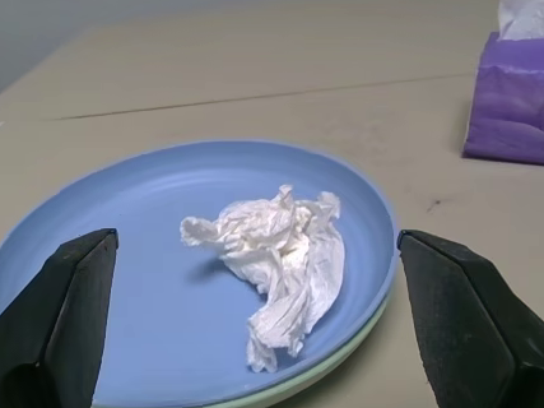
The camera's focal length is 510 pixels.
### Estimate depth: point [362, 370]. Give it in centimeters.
Approximately 20.2 centimeters.

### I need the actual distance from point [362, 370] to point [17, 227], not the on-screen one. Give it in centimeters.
About 18.9 centimeters apart.

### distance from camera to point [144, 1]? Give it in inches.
I'd estimate 56.5 inches.

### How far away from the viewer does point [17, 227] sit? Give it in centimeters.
25.6 centimeters from the camera.

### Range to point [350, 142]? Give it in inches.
Depth: 15.5 inches.

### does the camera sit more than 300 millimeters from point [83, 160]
yes

